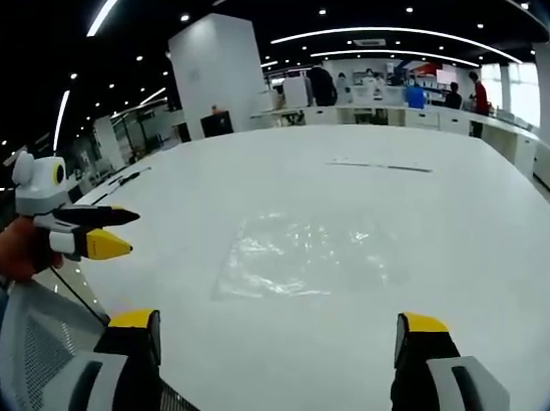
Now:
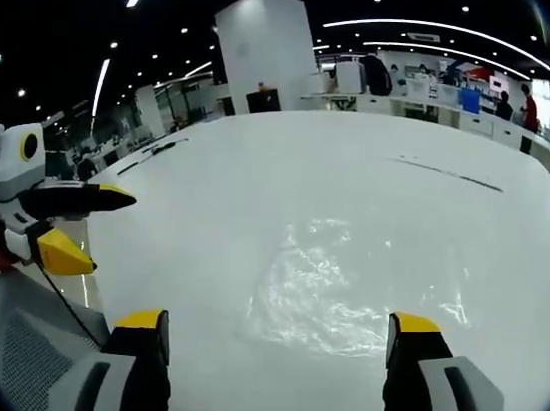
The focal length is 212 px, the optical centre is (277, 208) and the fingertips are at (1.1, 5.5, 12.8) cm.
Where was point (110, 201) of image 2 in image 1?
[120, 218]
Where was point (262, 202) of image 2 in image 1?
[223, 211]
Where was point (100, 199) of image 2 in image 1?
[112, 217]
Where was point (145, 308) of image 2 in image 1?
[136, 308]
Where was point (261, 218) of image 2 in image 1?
[225, 223]
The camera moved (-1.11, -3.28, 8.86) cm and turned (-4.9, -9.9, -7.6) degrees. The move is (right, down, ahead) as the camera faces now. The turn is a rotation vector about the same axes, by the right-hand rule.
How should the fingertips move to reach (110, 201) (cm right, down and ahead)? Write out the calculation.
Same point in image 1: (120, 218)
Lens distortion: too large to triangulate
Depth by eye ≈ 17.9 cm
Right of the camera ≈ -18.3 cm
Down from the camera ≈ -0.8 cm
Offset = (right, down, depth) - fingertips = (-18.3, -0.8, 17.9) - (1.1, 5.5, 12.8) = (-19.4, -6.3, 5.1) cm
If I closed now, would that point be between the fingertips? no
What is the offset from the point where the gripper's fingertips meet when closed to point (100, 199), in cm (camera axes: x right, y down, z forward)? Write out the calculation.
Same point in image 1: (112, 217)
Lens distortion: too large to triangulate
Depth by eye ≈ 16.9 cm
Right of the camera ≈ -19.1 cm
Down from the camera ≈ -1.0 cm
Offset = (right, down, depth) - fingertips = (-19.1, -1.0, 16.9) - (1.1, 5.5, 12.8) = (-20.2, -6.5, 4.1) cm
If I closed now, would that point be between the fingertips? no
